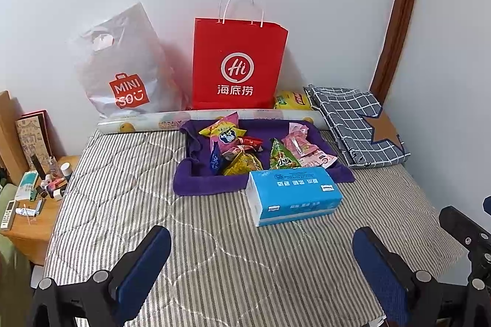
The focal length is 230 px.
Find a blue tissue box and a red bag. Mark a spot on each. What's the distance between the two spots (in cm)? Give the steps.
Blue tissue box: at (293, 194), depth ≈ 37.5 cm
Red bag: at (237, 63), depth ≈ 53.6 cm
Difference in the image plane ≈ 32.7 cm
Depth difference = 53.6 - 37.5 = 16.1 cm
Distance = sqrt(difference in the image plane^2 + depth difference^2) = sqrt(32.7^2 + 16.1^2) = 36.4 cm
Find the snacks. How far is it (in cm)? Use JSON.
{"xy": [250, 148], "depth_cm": 47.6}
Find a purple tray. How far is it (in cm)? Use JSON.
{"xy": [206, 183], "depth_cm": 40.4}
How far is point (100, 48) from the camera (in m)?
0.354
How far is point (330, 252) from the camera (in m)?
0.361
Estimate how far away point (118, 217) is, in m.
0.341
